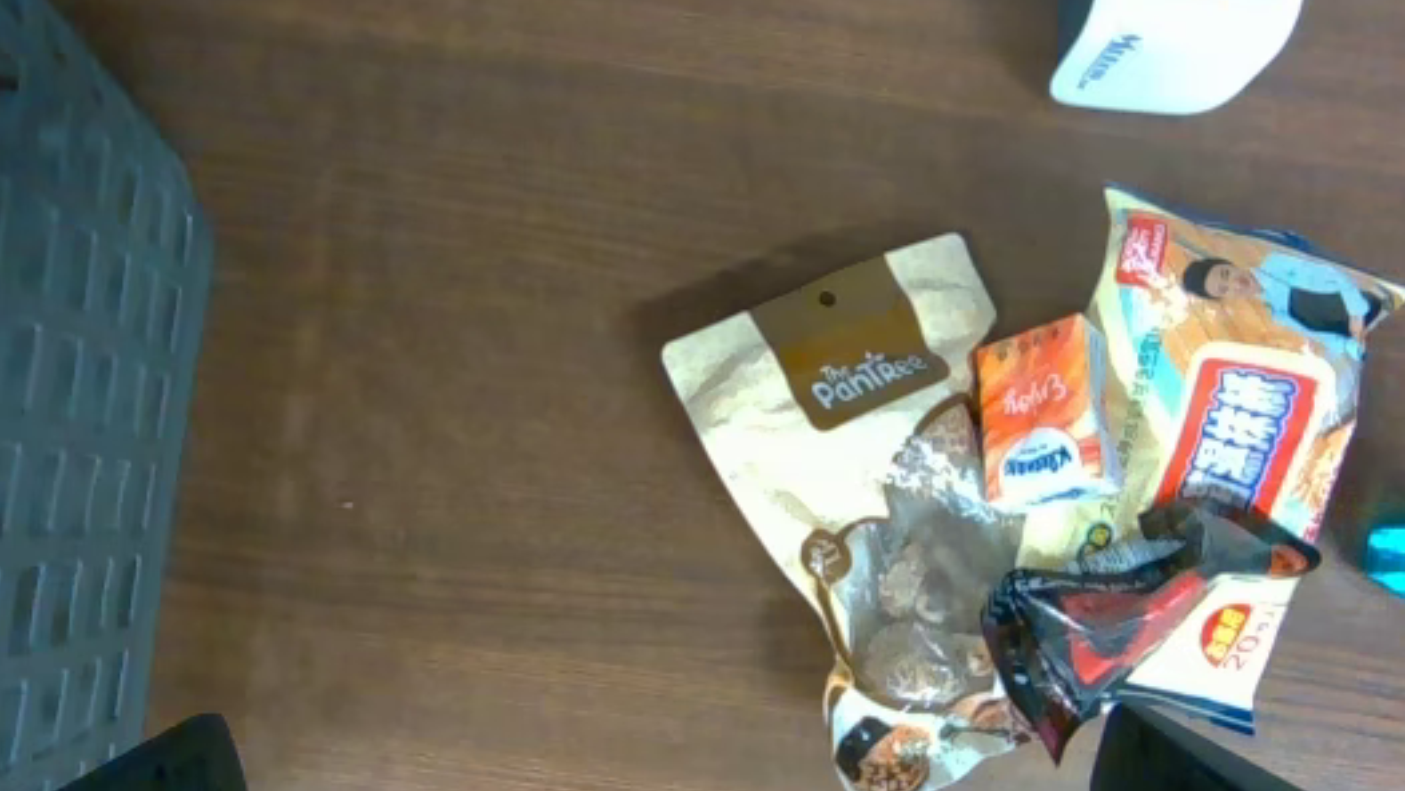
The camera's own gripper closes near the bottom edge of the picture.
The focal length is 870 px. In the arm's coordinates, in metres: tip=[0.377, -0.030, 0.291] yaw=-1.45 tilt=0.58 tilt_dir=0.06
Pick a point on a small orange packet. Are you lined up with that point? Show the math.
Small orange packet: pixel (1051, 452)
Where the gripper would land: (645, 608)
Offset right in the image ~ 0.163 m
Offset up in the image ~ 0.067 m
Image right, in the arm's axes = (cos(yaw), sin(yaw)) = (cos(-1.45), sin(-1.45)) = (0.121, -0.993)
Image up, in the arm's axes = (-sin(yaw), cos(yaw)) = (0.993, 0.121)
Move = offset right * image right + offset up * image up = 0.163 * (0.121, -0.993) + 0.067 * (0.993, 0.121) = (0.086, -0.154) m
Target = tip + move = (0.377, -0.030) + (0.086, -0.154) = (0.463, -0.184) m
Length of the move = sqrt(0.086**2 + (-0.154)**2) = 0.176 m
Lined up (within 0.02 m)? 0.176 >= 0.02, so no
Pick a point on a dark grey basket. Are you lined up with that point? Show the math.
Dark grey basket: pixel (12, 223)
Where the gripper would land: (645, 608)
Offset right in the image ~ -0.188 m
Offset up in the image ~ 0.118 m
Image right, in the arm's axes = (cos(yaw), sin(yaw)) = (cos(-1.45), sin(-1.45)) = (0.121, -0.993)
Image up, in the arm's axes = (-sin(yaw), cos(yaw)) = (0.993, 0.121)
Move = offset right * image right + offset up * image up = -0.188 * (0.121, -0.993) + 0.118 * (0.993, 0.121) = (0.094, 0.201) m
Target = tip + move = (0.377, -0.030) + (0.094, 0.201) = (0.471, 0.171) m
Length of the move = sqrt(0.094**2 + 0.201**2) = 0.222 m
Lined up (within 0.02 m)? 0.222 >= 0.02, so no
